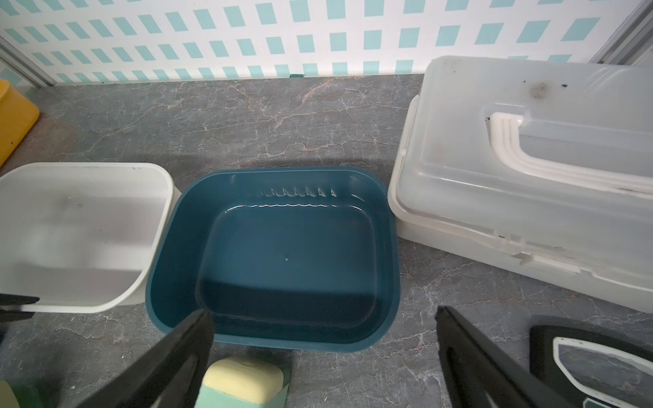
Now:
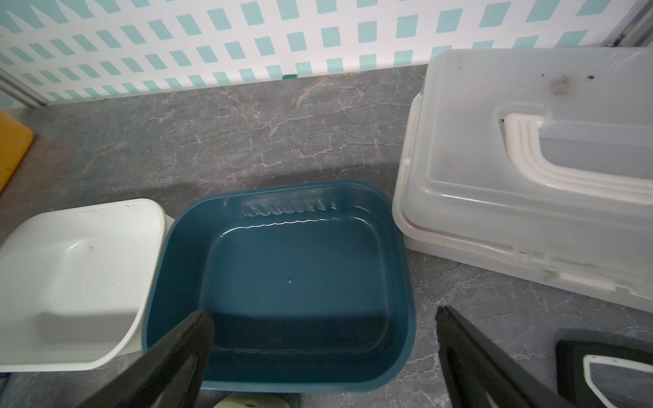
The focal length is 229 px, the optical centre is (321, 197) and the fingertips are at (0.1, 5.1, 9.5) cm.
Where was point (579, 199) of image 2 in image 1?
[549, 184]
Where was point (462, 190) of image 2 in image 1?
[450, 173]
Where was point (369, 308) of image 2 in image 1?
[359, 288]
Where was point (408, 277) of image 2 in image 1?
[397, 262]
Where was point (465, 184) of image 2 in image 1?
[453, 167]
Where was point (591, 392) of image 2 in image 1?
[560, 371]
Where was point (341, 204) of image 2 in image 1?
[341, 192]
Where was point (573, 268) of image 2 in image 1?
[544, 251]
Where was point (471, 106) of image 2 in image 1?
[461, 104]
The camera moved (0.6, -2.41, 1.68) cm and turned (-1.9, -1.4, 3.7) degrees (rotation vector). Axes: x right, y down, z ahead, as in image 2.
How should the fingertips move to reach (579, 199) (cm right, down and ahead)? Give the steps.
Match in image 1: (549, 184)
Lens distortion: small
With the camera's turn undone = (549, 184) rotated by (1.9, 1.4, -3.7) degrees = (560, 161)
Shift in y = 161 - 199 = -38 px
Pixels from centre = 161 - 197 = -36 px
Depth = (focal length × move down - pixels from centre × move ahead) / shift = (229 × (-2.41) - (-36) × 1.68) / (-38) = (-551.89 - (-60.48)) / (-38) = -491.41 / (-38) = 12.9 cm
Right of the camera = (x - centre x) × depth / focal length = (579 - 321) × 12.9 / 229 = 14.5 cm
Down from the camera = (y - centre y) × depth / focal length = (199 - 197) × 12.9 / 229 = 0.1 cm
From the fingertips = (right, down, depth) - fingertips = (14.5, 0.1, 12.9) - (0.1, 5.1, 9.5) = (14.4, -5.0, 3.4) cm
Between the fingers? no
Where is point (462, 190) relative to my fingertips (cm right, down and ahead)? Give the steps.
Match in image 1: (450, 173)
Lens distortion: small
With the camera's turn undone = (450, 173) rotated by (1.9, 1.4, -3.7) degrees = (456, 156)
Shift in y = 156 - 190 = -34 px
Pixels from centre = 156 - 197 = -41 px
Depth = (focal length × move down - pixels from centre × move ahead) / shift = (229 × (-2.41) - (-41) × 1.68) / (-34) = (-551.89 - (-68.88)) / (-34) = -483.01 / (-34) = 14.2 cm
Right of the camera = (x - centre x) × depth / focal length = (462 - 321) × 14.2 / 229 = 8.7 cm
Down from the camera = (y - centre y) × depth / focal length = (190 - 197) × 14.2 / 229 = -0.4 cm
From the fingertips = (right, down, depth) - fingertips = (8.7, -0.4, 14.2) - (0.1, 5.1, 9.5) = (8.6, -5.5, 4.7) cm
Between the fingers? no
